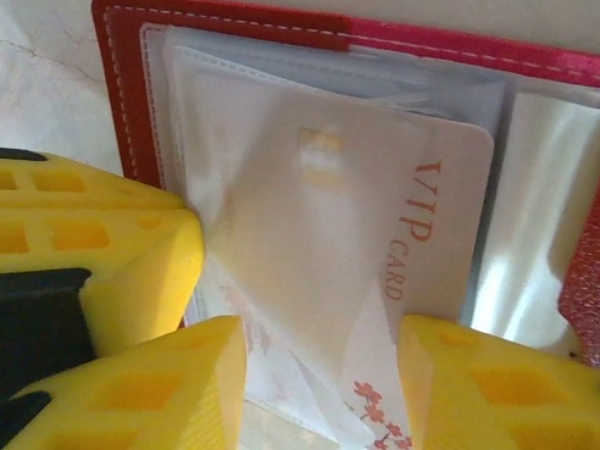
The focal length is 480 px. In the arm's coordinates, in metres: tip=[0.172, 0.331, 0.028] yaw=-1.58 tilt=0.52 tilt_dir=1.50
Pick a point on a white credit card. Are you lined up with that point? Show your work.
White credit card: pixel (400, 218)
Where the gripper would land: (338, 318)
Gap right in the picture ~ 0.011 m
Gap up in the picture ~ 0.026 m
Picture right, in the arm's axes = (cos(yaw), sin(yaw)) = (cos(-1.58), sin(-1.58)) = (-0.009, -1.000)
Picture up, in the arm's axes = (-sin(yaw), cos(yaw)) = (1.000, -0.009)
Move = gap right * picture right + gap up * picture up = 0.011 * (-0.009, -1.000) + 0.026 * (1.000, -0.009) = (0.026, -0.011) m
Target = tip + move = (0.172, 0.331) + (0.026, -0.011) = (0.198, 0.320) m
Distance to move = sqrt(0.026**2 + (-0.011)**2) = 0.028 m
Lined up (within 0.02 m)? 0.028 >= 0.02, so no
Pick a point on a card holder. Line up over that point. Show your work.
Card holder: pixel (126, 84)
Where the gripper would land: (338, 318)
Gap right in the picture ~ -0.058 m
Gap up in the picture ~ 0.040 m
Picture right, in the arm's axes = (cos(yaw), sin(yaw)) = (cos(-1.58), sin(-1.58)) = (-0.009, -1.000)
Picture up, in the arm's axes = (-sin(yaw), cos(yaw)) = (1.000, -0.009)
Move = gap right * picture right + gap up * picture up = -0.058 * (-0.009, -1.000) + 0.040 * (1.000, -0.009) = (0.041, 0.058) m
Target = tip + move = (0.172, 0.331) + (0.041, 0.058) = (0.213, 0.389) m
Distance to move = sqrt(0.041**2 + 0.058**2) = 0.071 m
Lined up already (within 0.02 m)? 0.071 >= 0.02, so no
